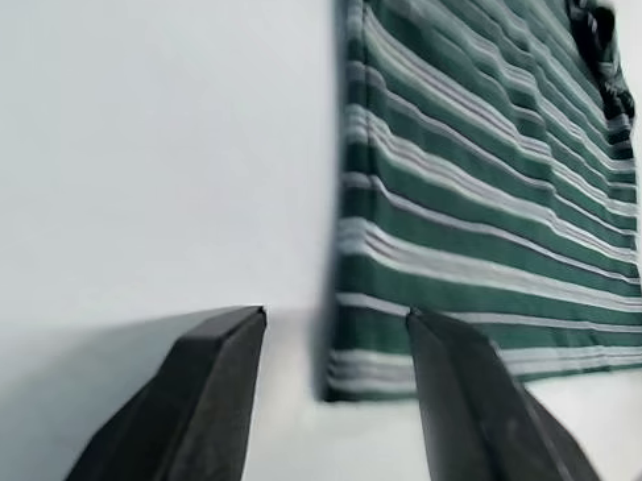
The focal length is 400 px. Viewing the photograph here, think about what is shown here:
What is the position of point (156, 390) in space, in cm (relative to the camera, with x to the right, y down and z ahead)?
(-2.5, 2.3, 5.9)

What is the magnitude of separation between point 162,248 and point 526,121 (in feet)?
0.694

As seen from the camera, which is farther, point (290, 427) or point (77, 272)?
point (290, 427)

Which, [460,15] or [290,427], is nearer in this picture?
[290,427]

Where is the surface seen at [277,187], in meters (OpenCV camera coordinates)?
(-0.012, -0.015, 0.115)

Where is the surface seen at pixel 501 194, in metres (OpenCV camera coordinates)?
(0.087, -0.022, 0.195)

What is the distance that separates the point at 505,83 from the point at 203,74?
6.66 inches

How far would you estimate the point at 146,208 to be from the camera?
0.300 ft

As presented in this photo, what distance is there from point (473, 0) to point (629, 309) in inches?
10.28

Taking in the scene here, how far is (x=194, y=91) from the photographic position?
104mm

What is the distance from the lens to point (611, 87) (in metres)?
0.366

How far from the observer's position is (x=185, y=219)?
0.096 m

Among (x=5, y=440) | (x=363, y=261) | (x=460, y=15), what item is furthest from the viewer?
(x=460, y=15)

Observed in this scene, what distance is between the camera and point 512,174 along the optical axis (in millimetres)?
206

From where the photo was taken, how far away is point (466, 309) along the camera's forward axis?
15.9 centimetres

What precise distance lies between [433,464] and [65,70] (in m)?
0.107

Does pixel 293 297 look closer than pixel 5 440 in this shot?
No

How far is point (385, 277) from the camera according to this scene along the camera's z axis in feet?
0.426

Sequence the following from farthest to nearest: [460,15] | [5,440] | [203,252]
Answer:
[460,15]
[203,252]
[5,440]

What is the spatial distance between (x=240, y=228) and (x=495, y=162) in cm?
14.2

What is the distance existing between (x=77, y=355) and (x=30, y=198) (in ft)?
0.103

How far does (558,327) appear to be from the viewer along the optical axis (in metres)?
0.219

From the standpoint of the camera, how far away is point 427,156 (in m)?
0.159
